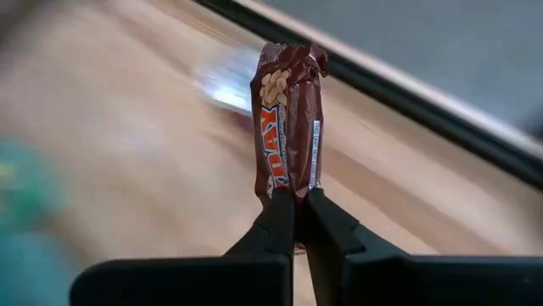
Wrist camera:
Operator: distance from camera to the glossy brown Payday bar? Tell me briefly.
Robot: The glossy brown Payday bar sits about 4.3 in away.
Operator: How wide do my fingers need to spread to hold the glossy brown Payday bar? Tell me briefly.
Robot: Approximately 1.1 in.
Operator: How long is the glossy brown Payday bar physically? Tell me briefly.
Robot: close to 2.2 in
